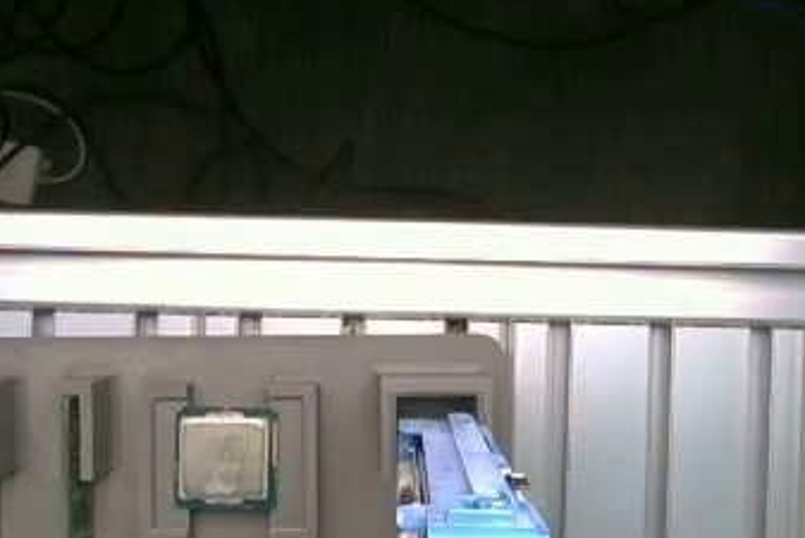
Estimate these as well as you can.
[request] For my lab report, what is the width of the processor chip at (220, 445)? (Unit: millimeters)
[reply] 34 mm
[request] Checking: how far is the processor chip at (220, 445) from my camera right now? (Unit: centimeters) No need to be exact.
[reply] 34 cm
